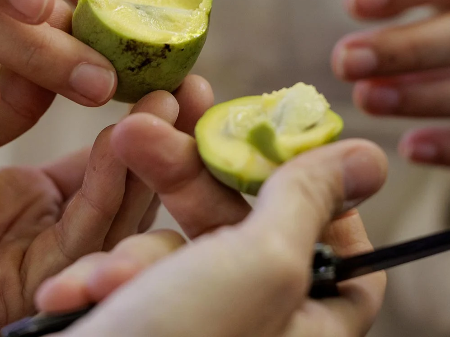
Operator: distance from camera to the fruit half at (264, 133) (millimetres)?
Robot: About 274 millimetres
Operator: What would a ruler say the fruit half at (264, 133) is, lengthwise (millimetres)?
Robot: About 45 millimetres
